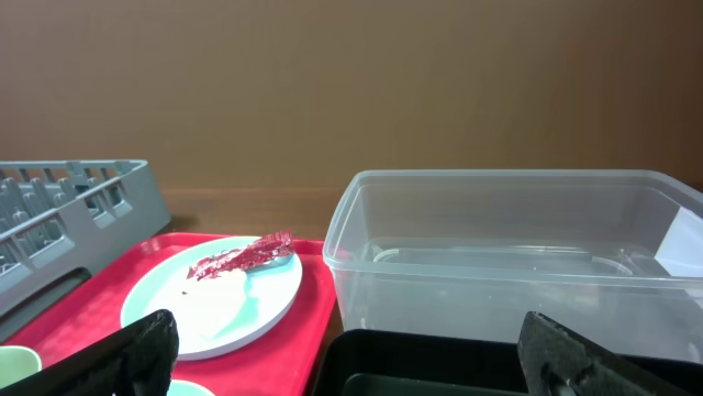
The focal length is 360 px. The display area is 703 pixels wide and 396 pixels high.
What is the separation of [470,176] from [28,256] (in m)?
0.478

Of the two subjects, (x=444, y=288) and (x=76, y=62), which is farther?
(x=76, y=62)

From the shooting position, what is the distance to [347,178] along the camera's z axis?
642 mm

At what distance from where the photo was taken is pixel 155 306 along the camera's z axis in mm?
378

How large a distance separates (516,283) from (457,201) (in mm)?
176

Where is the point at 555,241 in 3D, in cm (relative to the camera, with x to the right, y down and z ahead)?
(23.6, 5.0, 40.3)

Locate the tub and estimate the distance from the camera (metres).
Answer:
(516, 253), 0.414 metres

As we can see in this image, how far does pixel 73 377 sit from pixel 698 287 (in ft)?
0.999

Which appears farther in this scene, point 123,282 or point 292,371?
point 123,282

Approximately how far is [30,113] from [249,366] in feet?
2.380

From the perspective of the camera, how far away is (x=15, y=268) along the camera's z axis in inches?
14.26

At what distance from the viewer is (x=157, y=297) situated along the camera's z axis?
39.2 centimetres

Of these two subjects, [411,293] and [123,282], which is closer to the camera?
[411,293]

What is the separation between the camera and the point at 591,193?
369 millimetres

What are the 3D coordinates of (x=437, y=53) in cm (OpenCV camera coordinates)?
(13.4, -21.5, 53.0)

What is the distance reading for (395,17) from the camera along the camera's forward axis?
51.9 centimetres

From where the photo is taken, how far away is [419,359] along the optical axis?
0.276 m

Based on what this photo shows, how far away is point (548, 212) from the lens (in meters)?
0.389
